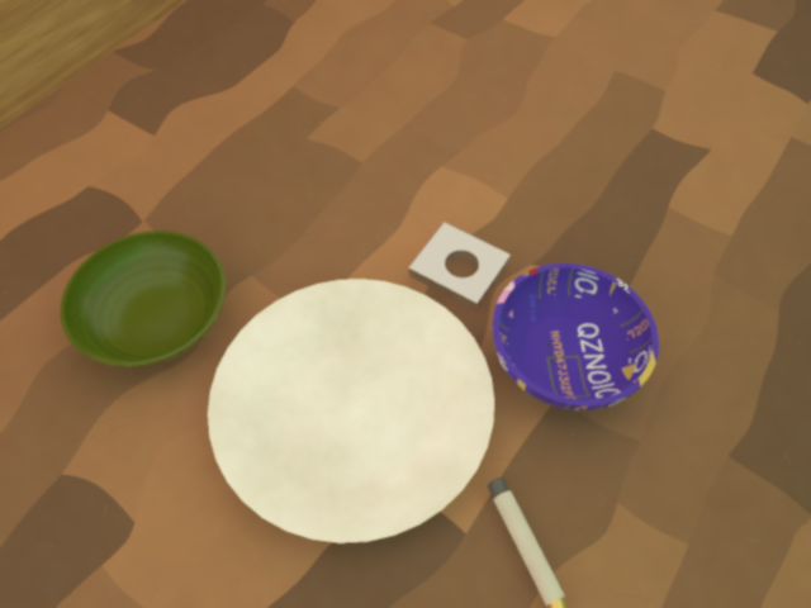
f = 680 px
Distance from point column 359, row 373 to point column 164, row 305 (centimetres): 15.7
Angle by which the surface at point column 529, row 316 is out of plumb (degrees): 56
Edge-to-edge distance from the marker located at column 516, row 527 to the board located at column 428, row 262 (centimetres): 13.0
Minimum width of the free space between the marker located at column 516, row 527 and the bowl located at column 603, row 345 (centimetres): 5.5
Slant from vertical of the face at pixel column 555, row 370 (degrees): 90
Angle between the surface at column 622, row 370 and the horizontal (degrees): 40
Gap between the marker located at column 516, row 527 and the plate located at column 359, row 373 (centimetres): 1.3
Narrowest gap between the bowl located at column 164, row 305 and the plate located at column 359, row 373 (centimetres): 1.7
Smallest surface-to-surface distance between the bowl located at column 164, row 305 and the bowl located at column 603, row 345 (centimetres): 18.8
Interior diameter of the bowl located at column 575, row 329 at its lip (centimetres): 10.3
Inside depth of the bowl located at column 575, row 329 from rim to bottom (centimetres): 3.0
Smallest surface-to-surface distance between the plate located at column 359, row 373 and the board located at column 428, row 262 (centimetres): 2.0
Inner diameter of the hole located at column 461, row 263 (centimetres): 2.6
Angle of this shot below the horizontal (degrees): 57
